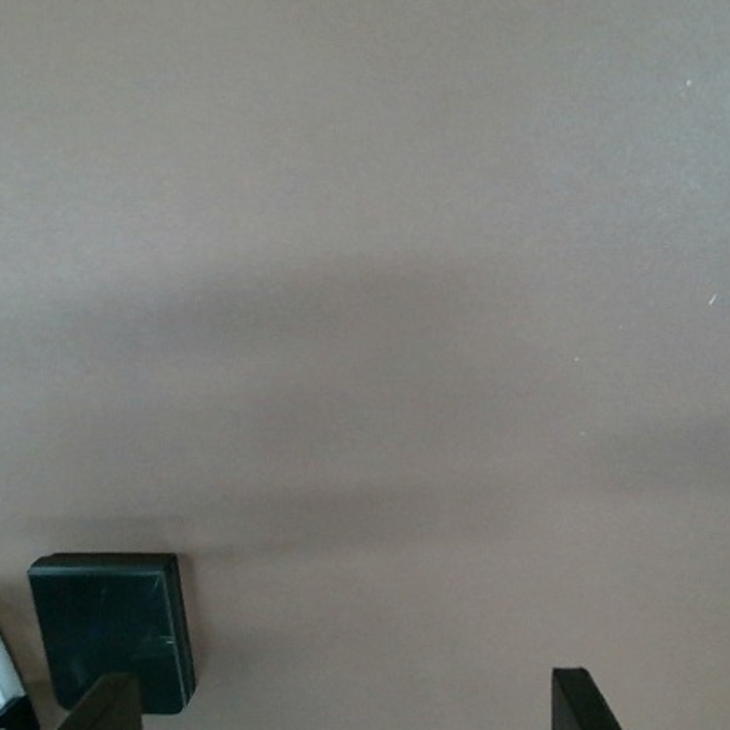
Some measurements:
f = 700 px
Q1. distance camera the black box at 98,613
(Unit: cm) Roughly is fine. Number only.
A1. 34

